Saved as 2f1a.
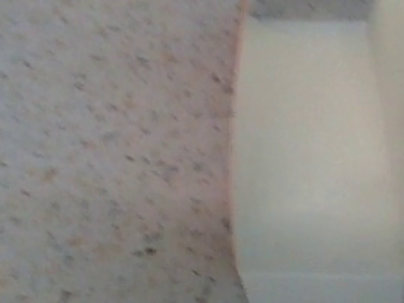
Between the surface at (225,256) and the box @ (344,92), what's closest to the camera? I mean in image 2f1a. surface at (225,256)
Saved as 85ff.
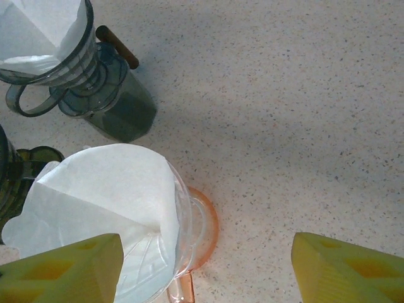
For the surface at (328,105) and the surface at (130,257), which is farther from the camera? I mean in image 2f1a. surface at (328,105)
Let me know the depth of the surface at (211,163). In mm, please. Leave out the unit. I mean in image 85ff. 327
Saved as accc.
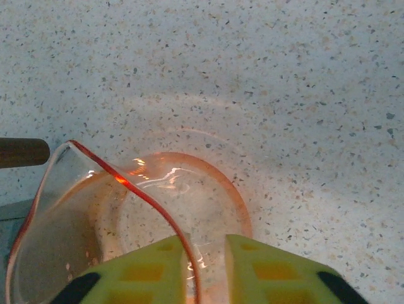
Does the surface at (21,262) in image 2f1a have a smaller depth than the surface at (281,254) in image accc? no
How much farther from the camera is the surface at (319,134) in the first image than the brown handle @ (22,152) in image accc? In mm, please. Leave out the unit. 47
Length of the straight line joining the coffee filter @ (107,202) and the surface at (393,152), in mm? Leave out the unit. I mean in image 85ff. 315
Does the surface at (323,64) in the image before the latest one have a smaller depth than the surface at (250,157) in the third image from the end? no
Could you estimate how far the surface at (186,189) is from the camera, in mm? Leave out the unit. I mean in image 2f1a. 198
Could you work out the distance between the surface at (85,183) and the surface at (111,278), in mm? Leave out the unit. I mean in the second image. 104
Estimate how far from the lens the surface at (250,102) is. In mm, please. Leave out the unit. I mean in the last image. 163
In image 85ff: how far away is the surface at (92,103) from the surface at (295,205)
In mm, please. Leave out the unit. 260
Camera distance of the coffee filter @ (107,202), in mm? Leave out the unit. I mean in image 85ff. 186
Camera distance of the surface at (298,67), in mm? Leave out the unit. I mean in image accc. 157
